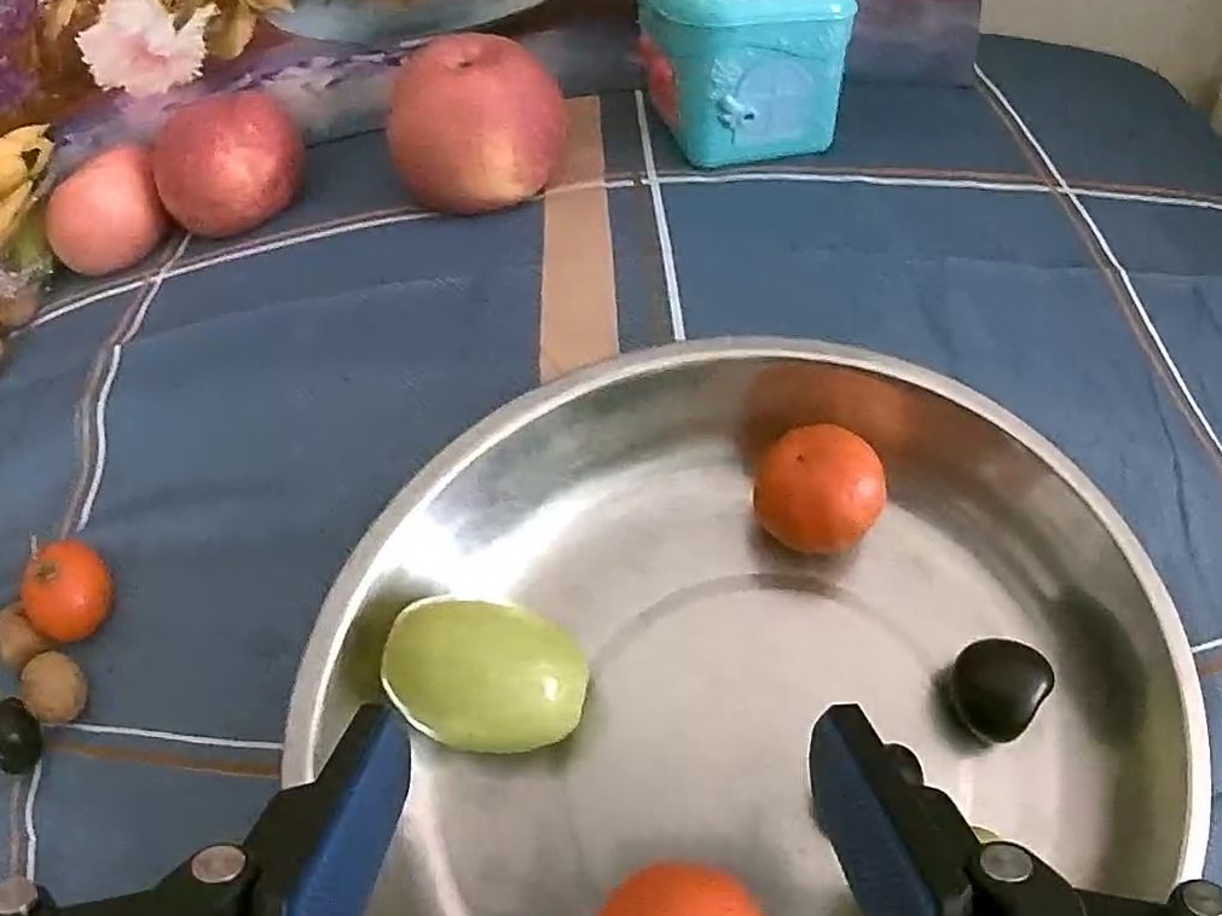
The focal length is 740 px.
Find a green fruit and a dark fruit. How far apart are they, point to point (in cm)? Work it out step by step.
Green fruit: at (485, 674), depth ~ 16.7 cm
Dark fruit: at (1003, 685), depth ~ 16.7 cm
Gap across the image ~ 13.0 cm
Depth gap = 16.7 - 16.7 = 0.0 cm
Straight-line distance = sqrt(gap across the image**2 + depth gap**2) = sqrt(13.0**2 + 0.0**2) = 13.0 cm
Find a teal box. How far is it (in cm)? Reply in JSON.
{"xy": [741, 59], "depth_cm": 24.2}
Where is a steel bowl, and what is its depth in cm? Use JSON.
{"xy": [1137, 568], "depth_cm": 16.2}
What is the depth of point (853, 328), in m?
0.237
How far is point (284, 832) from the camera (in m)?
0.079
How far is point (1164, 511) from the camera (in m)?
0.197
